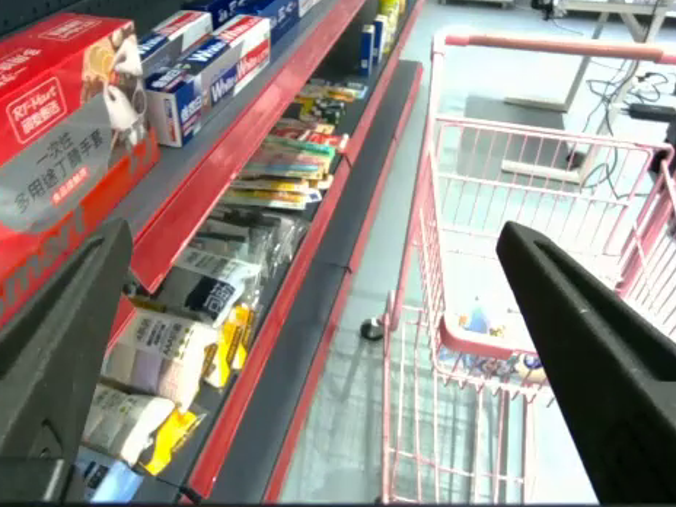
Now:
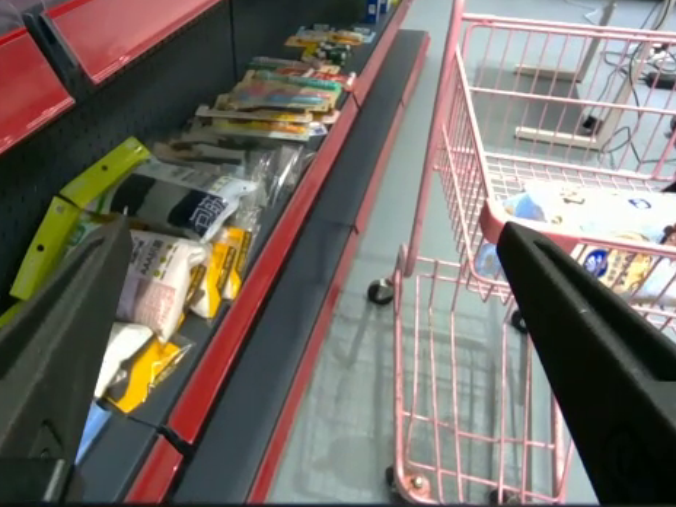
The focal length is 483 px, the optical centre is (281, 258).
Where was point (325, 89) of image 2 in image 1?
[320, 154]
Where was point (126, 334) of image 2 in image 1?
[152, 406]
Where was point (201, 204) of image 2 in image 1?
[213, 292]
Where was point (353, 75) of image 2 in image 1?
[346, 136]
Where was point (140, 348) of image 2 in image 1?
[164, 420]
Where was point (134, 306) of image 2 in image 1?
[158, 382]
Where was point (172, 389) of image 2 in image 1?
[191, 453]
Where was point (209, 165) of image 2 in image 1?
[217, 242]
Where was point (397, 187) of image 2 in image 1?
[389, 223]
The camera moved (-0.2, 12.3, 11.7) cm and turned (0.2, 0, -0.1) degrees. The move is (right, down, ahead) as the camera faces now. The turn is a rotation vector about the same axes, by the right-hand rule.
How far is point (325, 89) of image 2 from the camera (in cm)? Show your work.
In image 1: (320, 154)
Lens distortion: small
Corrected for the turn = (320, 154) rotated by (-0.2, 0, 0.1) degrees = (320, 156)
Disparity in y = 156 − 89 = 67 px
Pixels from centre = 156 − 258 = -102 px
Depth = (focal length × move down − pixels from centre × move ahead) / disparity = (483 × 12.3 − (-102) × 11.7) / 67 = (5940.9 − (-1193.4)) / 67 = 7134.3 / 67 = 106.5 cm
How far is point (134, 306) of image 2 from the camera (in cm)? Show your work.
In image 1: (158, 382)
Lens distortion: small
Corrected for the turn = (158, 382) rotated by (-0.2, 0, 0.1) degrees = (158, 384)
Disparity in y = 384 − 306 = 78 px
Pixels from centre = 384 − 258 = 126 px
Depth = (focal length × move down − pixels from centre × move ahead) / disparity = (483 × 12.3 − 126 × 11.7) / 78 = (5940.9 − 1474.2) / 78 = 4466.7 / 78 = 57.3 cm
